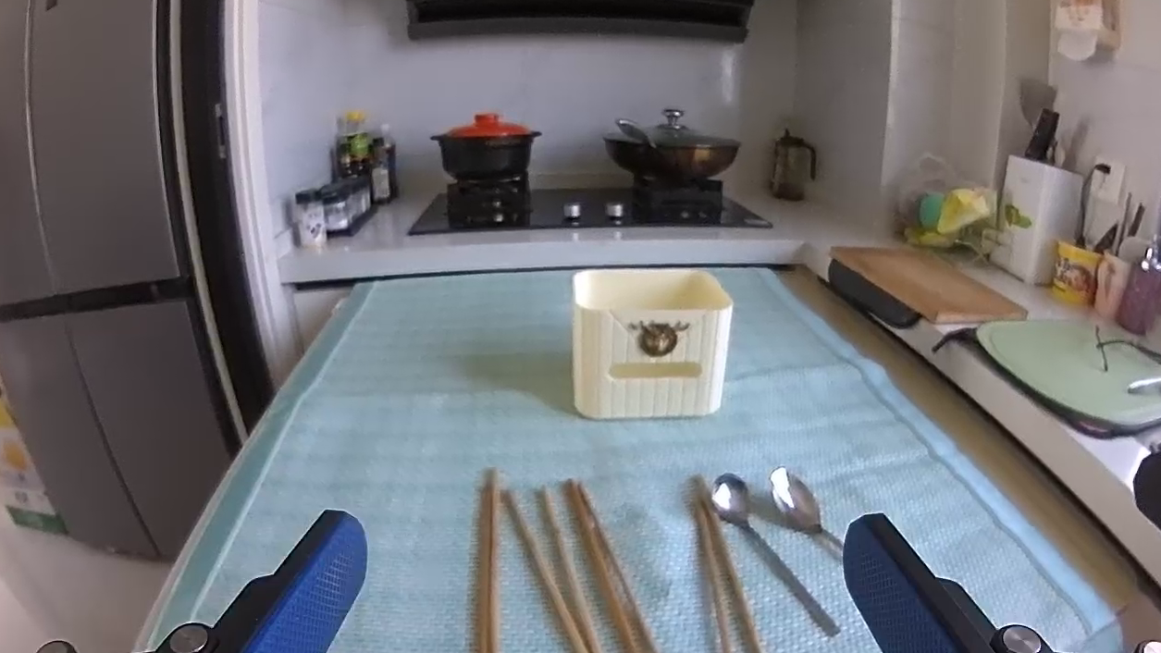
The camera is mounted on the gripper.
Quick check: width of the cream utensil box located at x=649, y=337?
A: 29.3cm B: 15.6cm C: 8.3cm
B
What's the camera's distance to the stove located at x=469, y=203?
A: 56.7cm B: 117.6cm
B
From the camera's point of view, which is nearer: the grey fridge or the wooden board?
A: the grey fridge B: the wooden board
B
